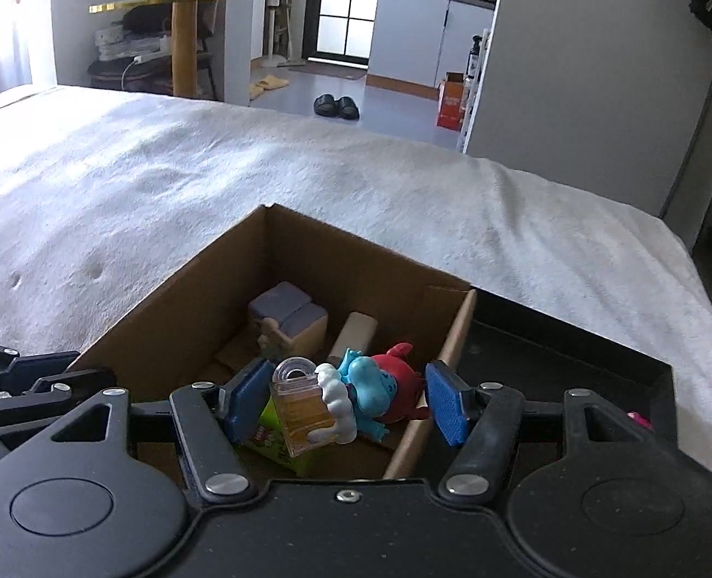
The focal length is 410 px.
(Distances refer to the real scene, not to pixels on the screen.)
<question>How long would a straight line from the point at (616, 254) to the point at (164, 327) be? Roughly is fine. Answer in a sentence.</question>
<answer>It's about 53 cm.</answer>
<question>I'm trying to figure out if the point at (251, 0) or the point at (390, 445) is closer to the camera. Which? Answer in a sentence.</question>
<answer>The point at (390, 445) is closer to the camera.</answer>
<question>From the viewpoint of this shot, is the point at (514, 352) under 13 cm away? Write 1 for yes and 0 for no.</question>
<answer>0</answer>
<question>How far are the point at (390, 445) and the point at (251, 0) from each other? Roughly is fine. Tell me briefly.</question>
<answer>approx 194 cm</answer>
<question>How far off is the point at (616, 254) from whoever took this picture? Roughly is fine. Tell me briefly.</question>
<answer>47 cm, roughly.</answer>
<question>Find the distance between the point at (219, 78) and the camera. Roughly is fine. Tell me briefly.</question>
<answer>Roughly 156 cm.</answer>
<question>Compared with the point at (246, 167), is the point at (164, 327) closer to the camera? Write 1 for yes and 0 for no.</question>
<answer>1</answer>
